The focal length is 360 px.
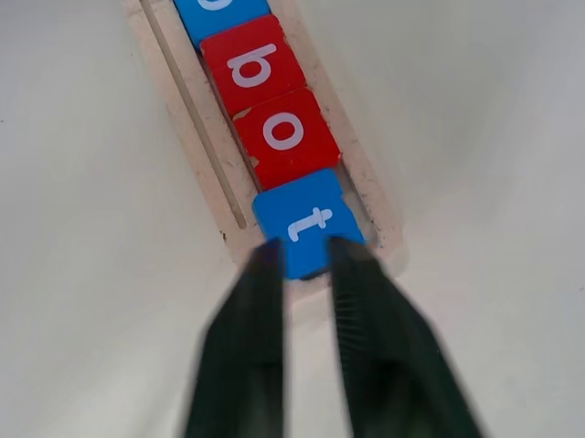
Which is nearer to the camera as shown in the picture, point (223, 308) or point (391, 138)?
point (223, 308)

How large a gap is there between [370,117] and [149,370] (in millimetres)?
132

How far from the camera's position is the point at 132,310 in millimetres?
141

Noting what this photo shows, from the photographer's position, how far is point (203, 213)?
0.479ft

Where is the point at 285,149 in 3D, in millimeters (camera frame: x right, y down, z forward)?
(-1, -26, 132)

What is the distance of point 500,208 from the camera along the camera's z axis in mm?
142

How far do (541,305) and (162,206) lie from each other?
0.503ft

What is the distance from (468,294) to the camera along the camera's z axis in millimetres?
137

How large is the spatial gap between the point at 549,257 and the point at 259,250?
0.389ft

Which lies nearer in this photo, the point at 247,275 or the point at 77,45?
the point at 247,275

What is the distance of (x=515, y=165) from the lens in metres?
0.144

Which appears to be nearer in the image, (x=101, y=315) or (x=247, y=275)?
(x=247, y=275)

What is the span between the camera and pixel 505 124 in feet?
0.483

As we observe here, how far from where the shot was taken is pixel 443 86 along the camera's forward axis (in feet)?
0.492

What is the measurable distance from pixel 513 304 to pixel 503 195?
4.2 centimetres

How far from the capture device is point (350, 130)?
5.56 inches

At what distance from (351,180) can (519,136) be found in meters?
0.073

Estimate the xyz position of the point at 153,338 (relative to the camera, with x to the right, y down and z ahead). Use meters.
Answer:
(-0.052, 0.047, 0.140)

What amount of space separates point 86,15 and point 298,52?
0.317 ft

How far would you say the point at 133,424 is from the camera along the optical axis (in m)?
0.135

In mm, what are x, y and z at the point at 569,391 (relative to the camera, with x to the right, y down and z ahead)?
(104, 64, 132)
